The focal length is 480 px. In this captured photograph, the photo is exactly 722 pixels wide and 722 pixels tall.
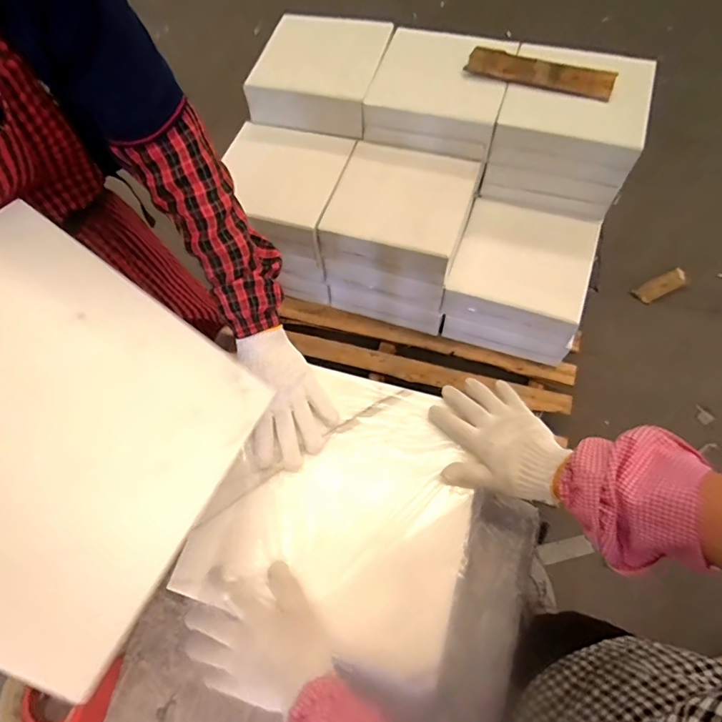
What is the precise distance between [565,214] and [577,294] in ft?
0.714

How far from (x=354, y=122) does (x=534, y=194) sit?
0.505 m

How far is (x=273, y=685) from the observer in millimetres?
455

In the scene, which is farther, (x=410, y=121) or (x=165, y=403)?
(x=410, y=121)

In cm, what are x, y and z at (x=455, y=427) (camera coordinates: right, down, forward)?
(11.5, 8.1, 58.0)

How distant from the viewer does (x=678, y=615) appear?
112.5 centimetres

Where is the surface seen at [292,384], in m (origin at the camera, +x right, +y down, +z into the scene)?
(-0.087, 0.030, 0.604)

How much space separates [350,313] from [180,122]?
936 millimetres

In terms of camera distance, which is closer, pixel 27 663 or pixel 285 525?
pixel 27 663

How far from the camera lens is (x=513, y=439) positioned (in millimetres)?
538

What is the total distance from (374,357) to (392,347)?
0.077 m

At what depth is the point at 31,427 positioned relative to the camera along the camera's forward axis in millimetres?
407

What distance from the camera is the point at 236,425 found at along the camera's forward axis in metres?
0.488

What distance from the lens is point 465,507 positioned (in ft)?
1.878

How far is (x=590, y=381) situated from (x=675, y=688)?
992mm

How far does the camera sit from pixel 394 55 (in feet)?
4.136

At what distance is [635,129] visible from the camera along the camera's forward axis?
43.89 inches

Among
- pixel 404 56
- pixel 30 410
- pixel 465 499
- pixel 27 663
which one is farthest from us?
pixel 404 56

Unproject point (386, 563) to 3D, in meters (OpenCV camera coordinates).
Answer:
(0.030, 0.237, 0.557)

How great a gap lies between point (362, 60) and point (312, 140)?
0.245 m

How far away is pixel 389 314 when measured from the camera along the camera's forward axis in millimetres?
1324

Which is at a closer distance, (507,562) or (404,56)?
(507,562)

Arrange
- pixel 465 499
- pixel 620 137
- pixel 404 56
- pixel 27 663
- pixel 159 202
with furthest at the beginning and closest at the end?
1. pixel 404 56
2. pixel 620 137
3. pixel 465 499
4. pixel 159 202
5. pixel 27 663
